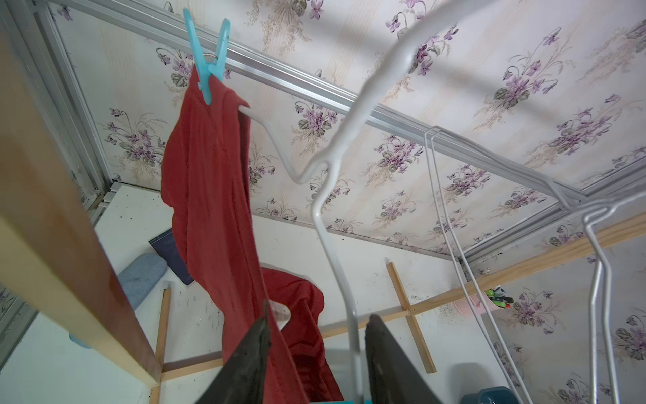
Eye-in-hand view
The nearer to the camera, of the surface at 396,142 and the light blue clothespin near 206,67, is the light blue clothespin near 206,67.
distance from the surface at 57,26 to the surface at 416,129 is roughly 594 millimeters
Between the surface at 159,212 and the surface at 550,250, the object deeper in the scene is the surface at 159,212.
The real-world distance between the surface at 396,142 and the light blue clothespin near 206,67 is approximately 441 millimeters.
